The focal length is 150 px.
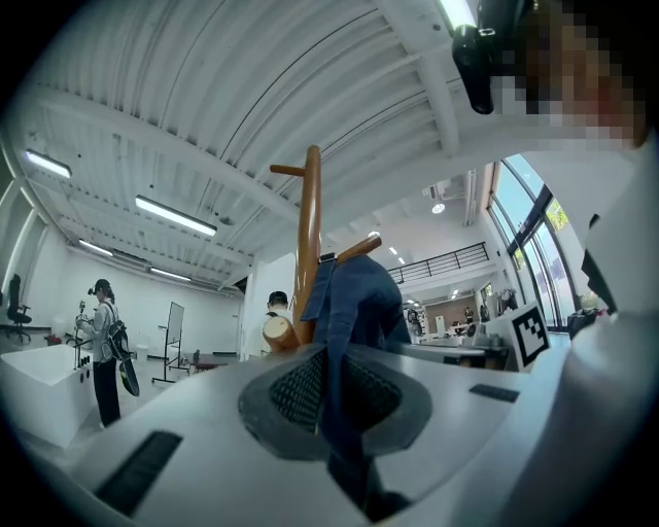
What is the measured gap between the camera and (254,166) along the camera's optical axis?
145.9 centimetres

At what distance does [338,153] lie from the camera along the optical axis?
142.4cm

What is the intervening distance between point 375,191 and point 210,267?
463.5 cm

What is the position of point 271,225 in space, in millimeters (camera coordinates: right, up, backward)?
(-969, 644, -2436)

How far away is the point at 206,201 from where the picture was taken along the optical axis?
1.77 metres

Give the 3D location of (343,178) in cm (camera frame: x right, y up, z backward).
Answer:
(15.9, 103.3, -171.4)

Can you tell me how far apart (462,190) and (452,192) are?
17.63 inches

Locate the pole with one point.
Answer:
(307,242)

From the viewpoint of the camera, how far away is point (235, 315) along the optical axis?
556.7cm

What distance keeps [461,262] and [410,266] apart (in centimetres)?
249.6

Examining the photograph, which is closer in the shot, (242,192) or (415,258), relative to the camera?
(242,192)

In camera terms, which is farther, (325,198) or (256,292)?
(256,292)

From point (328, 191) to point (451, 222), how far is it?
24.795 ft

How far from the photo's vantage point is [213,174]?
127.2 centimetres

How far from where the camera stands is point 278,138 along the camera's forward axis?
3.996 ft

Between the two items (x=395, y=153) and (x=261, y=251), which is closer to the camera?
(x=395, y=153)

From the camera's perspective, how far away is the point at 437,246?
6702mm

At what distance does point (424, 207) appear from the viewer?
6137mm

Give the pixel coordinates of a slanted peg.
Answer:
(355, 248)

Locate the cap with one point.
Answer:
[359,305]
